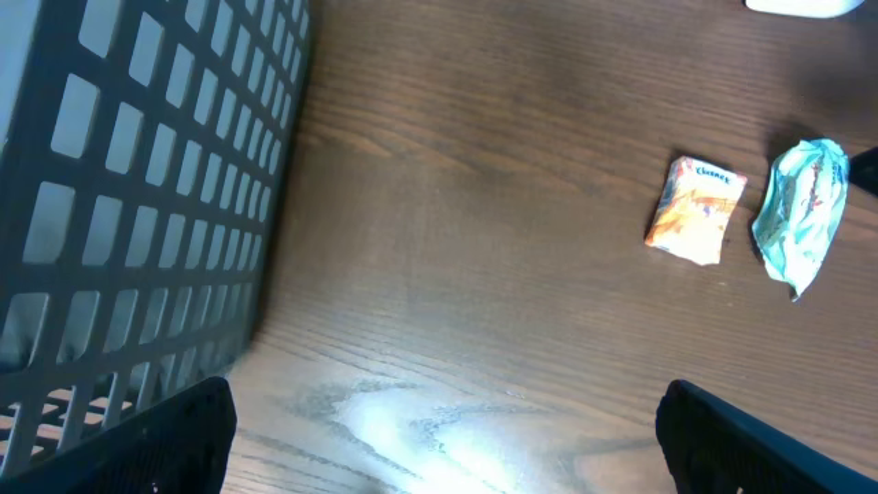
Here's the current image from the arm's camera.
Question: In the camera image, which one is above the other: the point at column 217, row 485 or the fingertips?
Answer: the fingertips

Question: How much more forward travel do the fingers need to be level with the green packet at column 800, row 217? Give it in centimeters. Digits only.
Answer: 23.6

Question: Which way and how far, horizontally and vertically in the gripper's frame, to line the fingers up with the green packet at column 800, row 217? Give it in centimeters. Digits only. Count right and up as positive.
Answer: [26.8, -5.3]

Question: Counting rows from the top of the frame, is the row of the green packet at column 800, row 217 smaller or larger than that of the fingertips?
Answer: smaller

